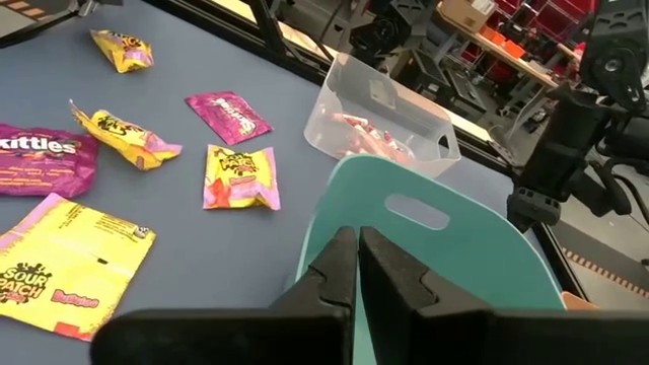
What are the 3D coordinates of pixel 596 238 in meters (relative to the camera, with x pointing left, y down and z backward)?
(-2.283, 0.463, -2.758)

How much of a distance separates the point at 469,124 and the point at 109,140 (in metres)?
0.707

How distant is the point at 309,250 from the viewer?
282 mm

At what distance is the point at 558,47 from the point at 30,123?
4.246 meters

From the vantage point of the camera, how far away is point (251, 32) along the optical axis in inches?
21.13

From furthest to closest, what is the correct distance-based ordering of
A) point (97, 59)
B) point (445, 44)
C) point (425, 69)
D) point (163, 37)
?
point (445, 44) > point (425, 69) > point (163, 37) > point (97, 59)

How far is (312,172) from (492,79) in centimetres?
432.8

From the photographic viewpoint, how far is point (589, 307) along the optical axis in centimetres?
34.1

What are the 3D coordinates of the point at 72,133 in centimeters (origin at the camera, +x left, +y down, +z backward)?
(21.6, -4.3, -27.7)

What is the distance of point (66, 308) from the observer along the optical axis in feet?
0.639

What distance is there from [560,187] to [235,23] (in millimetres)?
531

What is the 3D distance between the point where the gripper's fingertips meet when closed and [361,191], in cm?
14.9

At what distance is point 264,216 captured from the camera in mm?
315

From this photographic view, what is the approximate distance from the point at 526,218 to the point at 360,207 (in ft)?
0.864

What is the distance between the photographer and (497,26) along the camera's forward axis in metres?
2.847

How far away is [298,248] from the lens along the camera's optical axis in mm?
308

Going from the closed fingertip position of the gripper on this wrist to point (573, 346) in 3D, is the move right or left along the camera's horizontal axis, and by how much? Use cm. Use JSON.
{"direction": "right", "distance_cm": 1.7}

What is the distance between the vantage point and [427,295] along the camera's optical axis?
64 mm

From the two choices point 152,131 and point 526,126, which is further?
point 526,126

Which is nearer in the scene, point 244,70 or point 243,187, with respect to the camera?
point 243,187

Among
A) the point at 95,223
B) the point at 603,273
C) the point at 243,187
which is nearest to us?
the point at 95,223

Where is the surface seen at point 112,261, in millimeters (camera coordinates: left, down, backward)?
(147, 53, -223)

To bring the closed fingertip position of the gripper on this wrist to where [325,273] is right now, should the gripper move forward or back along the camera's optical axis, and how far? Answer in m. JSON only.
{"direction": "back", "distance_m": 0.037}

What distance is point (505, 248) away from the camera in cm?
26.8

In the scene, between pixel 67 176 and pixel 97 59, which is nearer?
pixel 67 176

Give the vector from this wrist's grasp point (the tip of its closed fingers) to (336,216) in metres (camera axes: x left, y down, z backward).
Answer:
(0.003, 0.007, -0.154)

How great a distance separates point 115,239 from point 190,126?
0.155m
